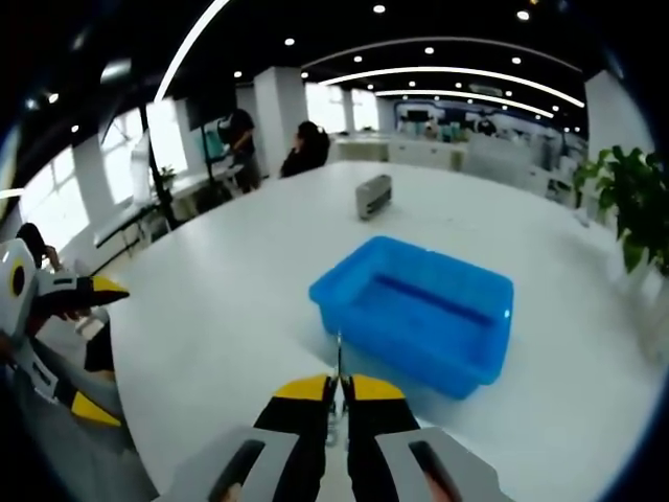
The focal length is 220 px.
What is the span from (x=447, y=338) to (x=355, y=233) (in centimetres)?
24.9

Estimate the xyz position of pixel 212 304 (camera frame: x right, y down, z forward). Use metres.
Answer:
(-0.172, 0.054, 0.267)

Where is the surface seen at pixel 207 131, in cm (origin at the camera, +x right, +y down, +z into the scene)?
(-101.8, -105.2, 127.4)

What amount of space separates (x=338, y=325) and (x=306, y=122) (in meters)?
1.956

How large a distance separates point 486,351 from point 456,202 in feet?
1.479

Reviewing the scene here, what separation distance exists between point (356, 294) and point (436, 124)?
539.9 centimetres

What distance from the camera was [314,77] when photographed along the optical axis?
12.066 ft

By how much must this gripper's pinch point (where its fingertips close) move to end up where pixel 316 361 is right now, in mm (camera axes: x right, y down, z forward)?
(-24, 27, 67)

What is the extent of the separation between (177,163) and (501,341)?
186.82 inches

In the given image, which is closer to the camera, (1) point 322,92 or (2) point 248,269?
(2) point 248,269

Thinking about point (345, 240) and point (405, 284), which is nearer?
point (405, 284)

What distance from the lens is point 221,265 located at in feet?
1.146

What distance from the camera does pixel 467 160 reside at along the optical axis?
44.68 inches

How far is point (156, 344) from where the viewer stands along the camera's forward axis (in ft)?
0.677

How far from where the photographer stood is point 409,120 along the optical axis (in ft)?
13.863

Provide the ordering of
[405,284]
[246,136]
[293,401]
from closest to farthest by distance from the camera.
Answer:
1. [293,401]
2. [405,284]
3. [246,136]

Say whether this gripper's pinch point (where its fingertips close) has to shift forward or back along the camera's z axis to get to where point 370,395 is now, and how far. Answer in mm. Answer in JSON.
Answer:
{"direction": "back", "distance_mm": 41}

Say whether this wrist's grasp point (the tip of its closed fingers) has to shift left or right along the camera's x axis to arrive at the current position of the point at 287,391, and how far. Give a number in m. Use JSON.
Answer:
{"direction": "left", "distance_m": 0.025}

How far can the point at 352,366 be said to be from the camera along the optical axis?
185mm

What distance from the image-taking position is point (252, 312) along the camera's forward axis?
0.828 ft

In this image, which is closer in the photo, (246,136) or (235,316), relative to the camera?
(235,316)

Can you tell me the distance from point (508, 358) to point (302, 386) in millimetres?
204

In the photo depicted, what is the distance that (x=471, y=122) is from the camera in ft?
11.491

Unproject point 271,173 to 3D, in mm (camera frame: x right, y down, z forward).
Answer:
(-1306, -1819, 3947)

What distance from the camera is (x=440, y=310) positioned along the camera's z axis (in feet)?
0.727

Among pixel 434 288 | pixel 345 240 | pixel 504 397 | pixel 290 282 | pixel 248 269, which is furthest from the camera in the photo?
pixel 345 240

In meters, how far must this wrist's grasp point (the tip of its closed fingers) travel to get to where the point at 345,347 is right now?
0.079
